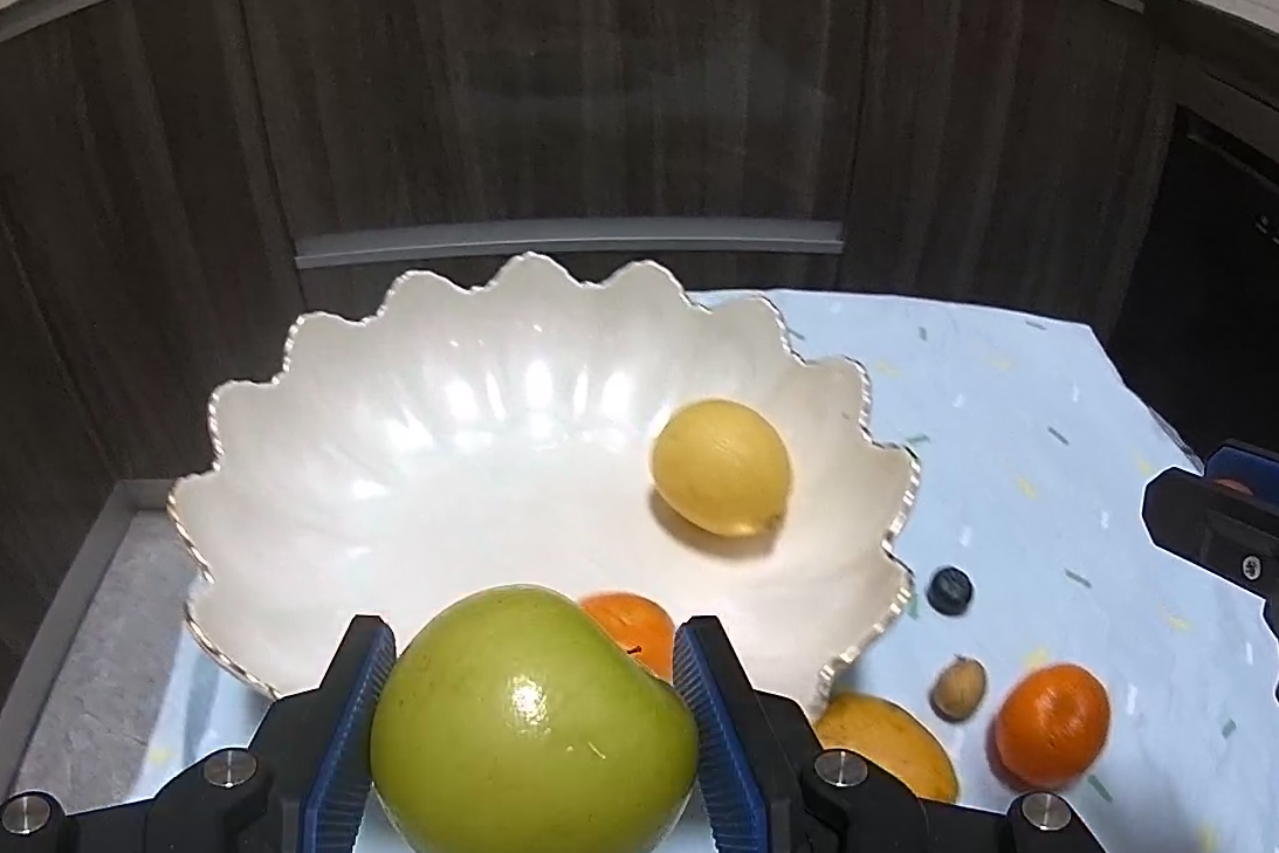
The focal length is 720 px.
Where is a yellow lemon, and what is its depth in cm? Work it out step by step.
Position in the image: (719, 467)
Endpoints: (721, 398), (721, 541)
Apparent span = 541 − 398 = 143 px
True span ≈ 5.9 cm
Distance from the camera = focal length × true span ÷ apparent span = 720 × 5.9 ÷ 143 = 29.7 cm
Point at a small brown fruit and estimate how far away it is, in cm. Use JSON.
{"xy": [958, 688], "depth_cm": 22.8}
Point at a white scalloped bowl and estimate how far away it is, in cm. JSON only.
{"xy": [424, 459], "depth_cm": 34.9}
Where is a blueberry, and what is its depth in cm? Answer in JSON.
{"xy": [951, 585], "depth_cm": 27.0}
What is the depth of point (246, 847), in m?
0.064
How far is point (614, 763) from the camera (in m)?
0.083
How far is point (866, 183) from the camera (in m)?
0.650
